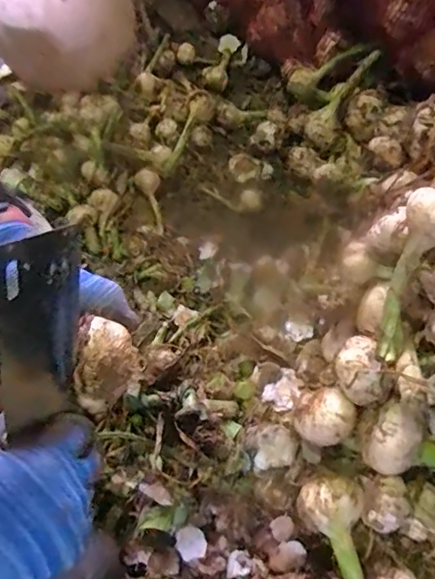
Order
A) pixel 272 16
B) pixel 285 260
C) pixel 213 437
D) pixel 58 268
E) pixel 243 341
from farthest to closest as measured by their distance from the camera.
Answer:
pixel 272 16 > pixel 285 260 > pixel 243 341 > pixel 213 437 > pixel 58 268

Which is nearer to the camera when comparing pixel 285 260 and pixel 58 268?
pixel 58 268

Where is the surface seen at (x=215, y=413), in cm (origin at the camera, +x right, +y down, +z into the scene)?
(-0.1, 12.1, 45.3)

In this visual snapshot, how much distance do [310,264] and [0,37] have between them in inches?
21.14

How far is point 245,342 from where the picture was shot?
52.7cm

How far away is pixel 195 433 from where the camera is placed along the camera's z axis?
0.455m

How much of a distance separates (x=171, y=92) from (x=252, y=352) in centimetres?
41.6

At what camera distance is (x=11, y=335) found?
26.3 centimetres

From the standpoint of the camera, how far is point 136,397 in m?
0.487

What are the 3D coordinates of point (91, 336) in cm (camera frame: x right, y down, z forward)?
(-8.0, 3.0, 30.4)

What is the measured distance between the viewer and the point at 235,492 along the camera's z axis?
47.2cm

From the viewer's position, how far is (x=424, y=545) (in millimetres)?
430

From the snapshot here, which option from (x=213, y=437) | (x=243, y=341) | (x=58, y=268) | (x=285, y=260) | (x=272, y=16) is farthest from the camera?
(x=272, y=16)

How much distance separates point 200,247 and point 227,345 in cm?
14.5

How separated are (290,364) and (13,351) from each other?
31.7cm

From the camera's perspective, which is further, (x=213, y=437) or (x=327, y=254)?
(x=327, y=254)

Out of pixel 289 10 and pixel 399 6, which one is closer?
pixel 399 6

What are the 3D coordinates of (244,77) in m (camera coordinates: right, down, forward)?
(0.044, -0.336, 0.731)

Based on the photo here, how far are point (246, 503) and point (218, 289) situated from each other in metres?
0.236

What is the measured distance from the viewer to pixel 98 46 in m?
0.686

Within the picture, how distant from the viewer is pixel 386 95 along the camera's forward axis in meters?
0.530

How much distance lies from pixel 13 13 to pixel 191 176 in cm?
30.4

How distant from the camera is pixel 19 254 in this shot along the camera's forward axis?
24.9 centimetres
